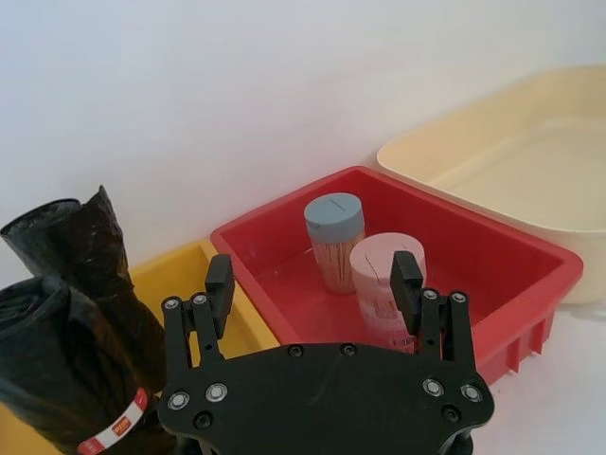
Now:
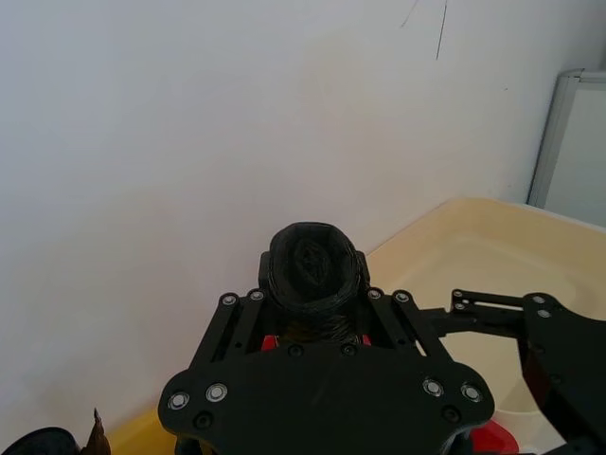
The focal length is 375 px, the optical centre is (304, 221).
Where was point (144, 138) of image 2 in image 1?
out of view
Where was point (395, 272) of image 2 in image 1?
[463, 154]
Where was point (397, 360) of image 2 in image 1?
on the gripper
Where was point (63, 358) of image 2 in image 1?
[99, 172]
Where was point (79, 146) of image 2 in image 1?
out of view
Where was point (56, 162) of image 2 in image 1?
out of view
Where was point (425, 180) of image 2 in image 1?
[503, 44]
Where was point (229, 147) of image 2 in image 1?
out of view
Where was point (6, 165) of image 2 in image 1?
out of view
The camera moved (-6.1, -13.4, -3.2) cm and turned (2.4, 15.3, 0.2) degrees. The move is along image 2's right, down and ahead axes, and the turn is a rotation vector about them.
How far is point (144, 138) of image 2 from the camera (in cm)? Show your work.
Match in image 1: out of view, so can't triangulate
Depth ≈ 27.1 cm
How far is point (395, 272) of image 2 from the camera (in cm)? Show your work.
Match in image 1: (463, 154)
Lens distortion: small
With the camera's turn undone = (463, 154) rotated by (-2.4, -15.3, -0.2) degrees = (354, 174)
Shift in y = 174 - 272 = -98 px
Pixels from centre = 174 - 221 = -47 px
Depth = (focal length * move down - pixels from centre * move ahead) / shift = (375 * (-13.4) - (-47) * (-3.2)) / (-98) = (-5025 - 150.4) / (-98) = -5175.4 / (-98) = 52.8 cm
